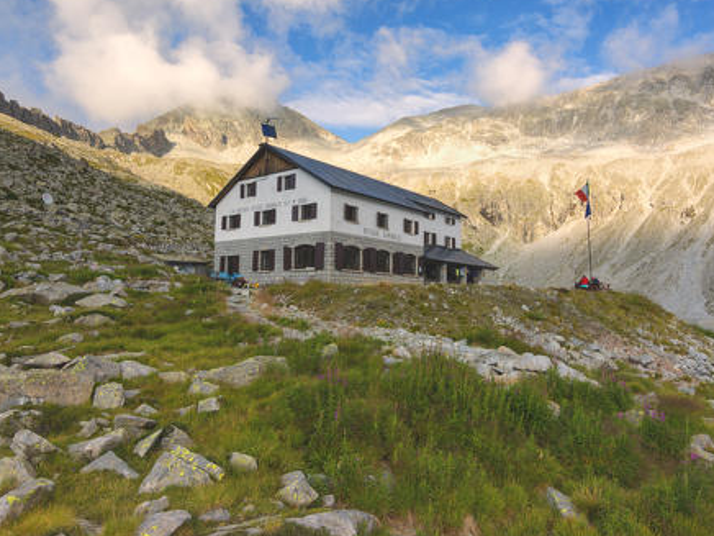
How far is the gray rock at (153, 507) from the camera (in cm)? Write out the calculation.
Edges: (133, 511), (169, 501)
Actual size ≈ 40.4 cm
Size in the image = √((169 − 133)² + (511 − 501)²) = 37 px
Focal length ≈ 430 px
Depth = focal length × actual size / size in the image = 430 × 40.4 / 37 = 469.5 cm
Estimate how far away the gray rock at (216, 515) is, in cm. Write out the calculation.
Edges: (199, 518), (230, 514)
Actual size ≈ 34.5 cm
Size in the image = √((230 − 199)² + (518 − 514)²) = 31 px
Depth = focal length × actual size / size in the image = 430 × 34.5 / 31 = 478.5 cm
